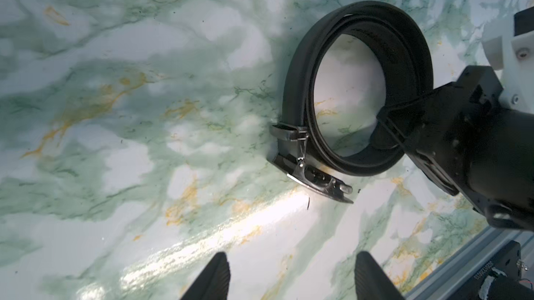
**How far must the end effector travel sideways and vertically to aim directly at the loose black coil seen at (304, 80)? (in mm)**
right 13; up 36

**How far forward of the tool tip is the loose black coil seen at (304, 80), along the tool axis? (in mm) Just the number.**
111

